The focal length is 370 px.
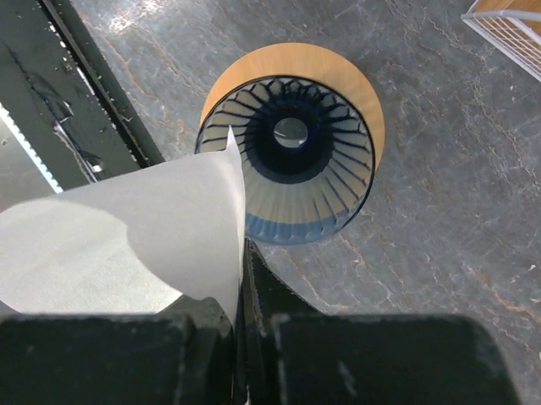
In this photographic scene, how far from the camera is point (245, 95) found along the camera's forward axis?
197 mm

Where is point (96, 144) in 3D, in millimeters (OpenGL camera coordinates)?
(-203, 68, -412)

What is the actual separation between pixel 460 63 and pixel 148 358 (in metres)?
0.382

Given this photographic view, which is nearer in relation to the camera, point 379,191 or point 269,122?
point 269,122

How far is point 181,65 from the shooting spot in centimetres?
36.5

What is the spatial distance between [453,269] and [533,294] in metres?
0.094

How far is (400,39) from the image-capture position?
13.15 inches

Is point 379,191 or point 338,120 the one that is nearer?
point 338,120

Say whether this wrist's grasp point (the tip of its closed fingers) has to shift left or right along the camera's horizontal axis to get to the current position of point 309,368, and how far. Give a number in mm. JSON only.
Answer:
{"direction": "right", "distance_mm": 16}

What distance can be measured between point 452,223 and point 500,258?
71 millimetres

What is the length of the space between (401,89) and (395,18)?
0.062 m

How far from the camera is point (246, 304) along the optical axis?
8.5 cm

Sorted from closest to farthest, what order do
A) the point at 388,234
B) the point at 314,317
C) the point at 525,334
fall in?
the point at 314,317 → the point at 388,234 → the point at 525,334

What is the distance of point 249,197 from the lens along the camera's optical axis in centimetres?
25.1

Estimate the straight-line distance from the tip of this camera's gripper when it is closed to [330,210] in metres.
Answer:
0.087

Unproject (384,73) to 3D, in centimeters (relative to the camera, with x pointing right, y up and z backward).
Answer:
(10.6, 12.1, -34.8)

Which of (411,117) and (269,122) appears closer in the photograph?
(269,122)

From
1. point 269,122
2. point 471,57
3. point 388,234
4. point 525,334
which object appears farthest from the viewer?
point 525,334

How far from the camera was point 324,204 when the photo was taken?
227 millimetres

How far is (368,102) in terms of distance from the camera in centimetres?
22.4

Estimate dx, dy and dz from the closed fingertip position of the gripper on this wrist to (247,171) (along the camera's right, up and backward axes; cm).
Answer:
(-0.4, 3.9, -9.8)

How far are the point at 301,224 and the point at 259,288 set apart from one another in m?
0.136

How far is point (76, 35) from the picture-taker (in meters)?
0.366

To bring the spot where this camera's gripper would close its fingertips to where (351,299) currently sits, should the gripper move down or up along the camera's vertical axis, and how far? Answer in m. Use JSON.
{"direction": "down", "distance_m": 0.106}

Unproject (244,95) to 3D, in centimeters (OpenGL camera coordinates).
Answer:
(-1.4, 5.8, -19.6)

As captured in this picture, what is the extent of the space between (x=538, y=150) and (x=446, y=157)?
0.081 meters

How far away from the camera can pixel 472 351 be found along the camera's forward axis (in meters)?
0.033
